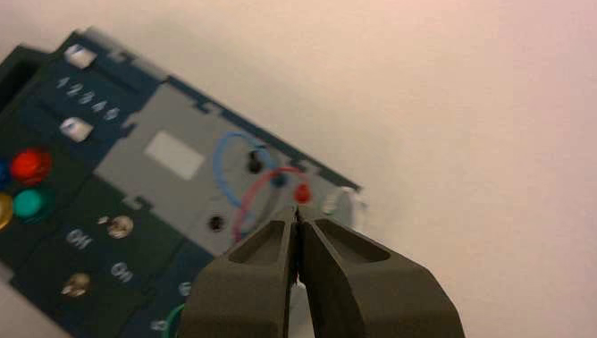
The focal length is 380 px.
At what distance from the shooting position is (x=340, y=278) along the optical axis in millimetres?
84

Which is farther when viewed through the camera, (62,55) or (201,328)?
(62,55)

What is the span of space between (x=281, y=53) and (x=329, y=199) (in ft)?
0.70

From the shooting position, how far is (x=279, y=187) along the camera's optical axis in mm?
314

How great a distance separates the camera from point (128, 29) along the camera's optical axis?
0.45 meters

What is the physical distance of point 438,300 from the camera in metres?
0.07

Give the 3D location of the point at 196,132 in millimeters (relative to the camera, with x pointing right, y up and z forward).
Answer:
(-90, 32, 326)

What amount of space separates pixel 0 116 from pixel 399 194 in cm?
39.0

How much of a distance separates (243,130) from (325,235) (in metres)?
0.23

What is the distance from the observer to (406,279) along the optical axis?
0.08 metres

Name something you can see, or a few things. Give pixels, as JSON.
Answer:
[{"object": "wires", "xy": [219, 173]}]

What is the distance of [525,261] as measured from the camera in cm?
39.0

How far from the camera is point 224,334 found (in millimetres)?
70

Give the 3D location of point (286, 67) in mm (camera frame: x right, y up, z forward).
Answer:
(-15, 119, 439)

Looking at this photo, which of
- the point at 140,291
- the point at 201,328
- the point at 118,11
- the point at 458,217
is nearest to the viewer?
the point at 201,328

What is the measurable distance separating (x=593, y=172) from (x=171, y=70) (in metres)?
0.47

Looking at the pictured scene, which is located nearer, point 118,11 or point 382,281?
point 382,281

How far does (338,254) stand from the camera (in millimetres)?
95
